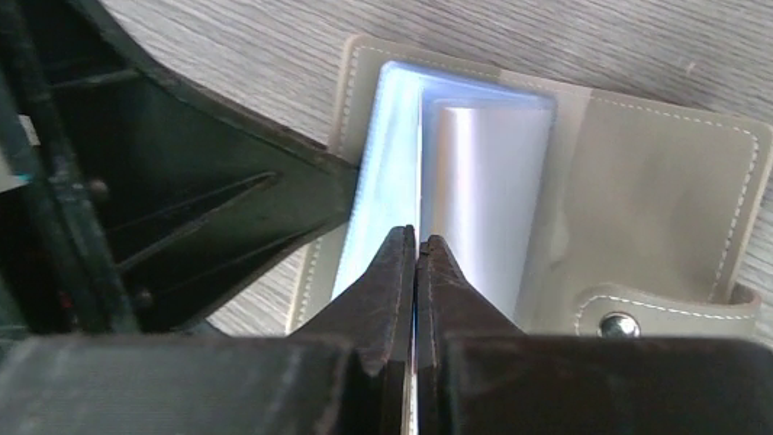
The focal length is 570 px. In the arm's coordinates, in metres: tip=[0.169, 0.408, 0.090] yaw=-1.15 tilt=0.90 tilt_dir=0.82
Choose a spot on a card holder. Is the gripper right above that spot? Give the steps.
Card holder: pixel (651, 186)
Going straight down, the gripper lands at: (504, 216)
Error right in the image ≈ 0.052 m
Error up in the image ≈ 0.014 m
Image right, in the arm's axes = (cos(yaw), sin(yaw)) = (cos(-1.15), sin(-1.15)) = (0.408, -0.913)
Image up, in the arm's axes = (-sin(yaw), cos(yaw)) = (0.913, 0.408)
Move = error right × image right + error up × image up = 0.052 × (0.408, -0.913) + 0.014 × (0.913, 0.408) = (0.034, -0.042) m
Goal = tip + move = (0.169, 0.408) + (0.034, -0.042) = (0.203, 0.366) m
Length of the move = √(0.034² + (-0.042)²) = 0.054 m
Lined up (within 0.02 m)? 0.054 ≥ 0.02, so no
